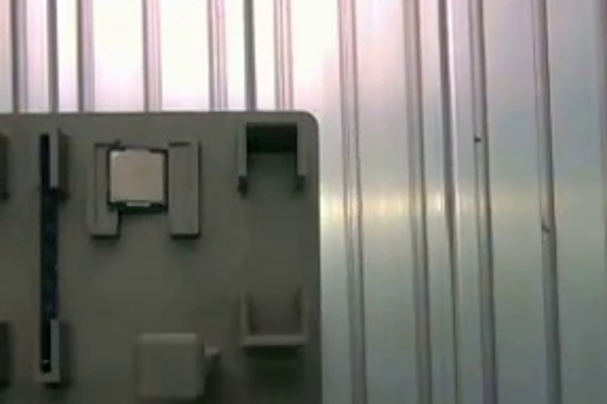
Please work out how wide the small square chip near (135, 175) is. Answer in mm. A rough figure will do. I'd say 33 millimetres.
How far off is the small square chip near (135, 175) from whoever took this picture? Answer in mm. A rough figure will do. Maybe 488 millimetres.
